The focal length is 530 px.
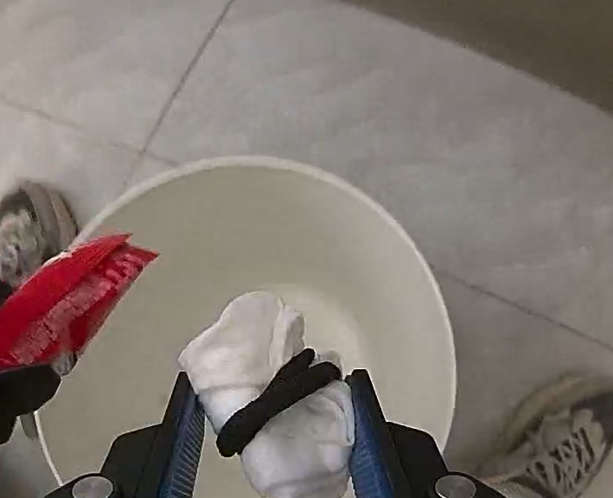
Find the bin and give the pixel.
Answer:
[356, 252]

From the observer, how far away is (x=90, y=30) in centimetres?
64.9

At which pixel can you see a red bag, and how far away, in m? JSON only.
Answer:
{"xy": [50, 312], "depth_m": 0.149}

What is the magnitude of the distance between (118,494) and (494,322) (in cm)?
51.6

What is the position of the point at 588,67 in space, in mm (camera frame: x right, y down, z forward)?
(327, -209, 530)

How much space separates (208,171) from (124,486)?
0.785 ft

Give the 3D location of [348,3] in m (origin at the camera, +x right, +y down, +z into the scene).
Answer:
(0.058, -0.315, 0.634)

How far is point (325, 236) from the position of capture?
37.5cm

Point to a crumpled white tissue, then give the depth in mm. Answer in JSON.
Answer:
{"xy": [270, 361], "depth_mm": 107}

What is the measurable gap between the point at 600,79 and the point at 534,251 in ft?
0.730

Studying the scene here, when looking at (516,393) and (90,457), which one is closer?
(90,457)

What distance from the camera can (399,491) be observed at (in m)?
0.078

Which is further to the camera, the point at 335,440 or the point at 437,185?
the point at 437,185

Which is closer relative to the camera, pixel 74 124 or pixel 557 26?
pixel 557 26

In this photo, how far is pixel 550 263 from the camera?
547 mm

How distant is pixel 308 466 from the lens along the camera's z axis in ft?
0.312

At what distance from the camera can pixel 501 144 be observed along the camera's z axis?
1.908 ft

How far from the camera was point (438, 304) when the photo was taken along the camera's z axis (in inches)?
10.56

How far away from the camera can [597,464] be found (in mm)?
425

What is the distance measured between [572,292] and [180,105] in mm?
501
